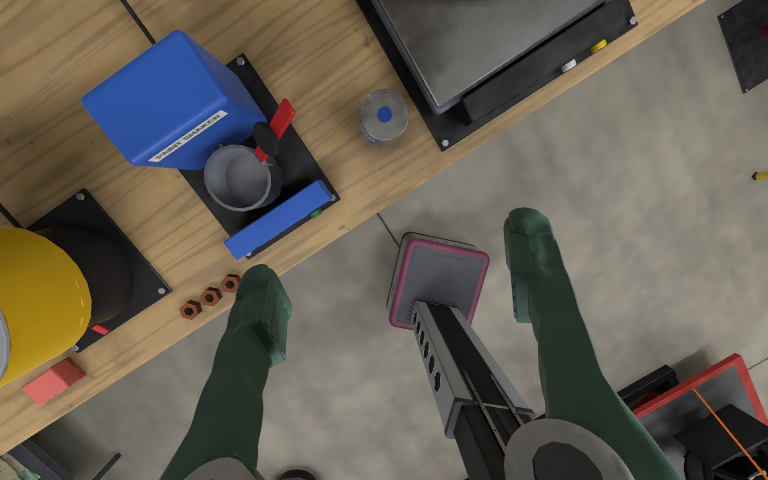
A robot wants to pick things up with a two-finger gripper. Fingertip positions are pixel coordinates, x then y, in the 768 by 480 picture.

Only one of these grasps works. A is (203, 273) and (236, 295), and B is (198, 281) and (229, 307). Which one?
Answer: B

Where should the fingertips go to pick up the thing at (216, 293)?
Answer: [[203, 284], [223, 306]]

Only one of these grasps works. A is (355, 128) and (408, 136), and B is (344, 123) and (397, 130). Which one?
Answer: A

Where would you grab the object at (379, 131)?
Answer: [[357, 111], [409, 127]]

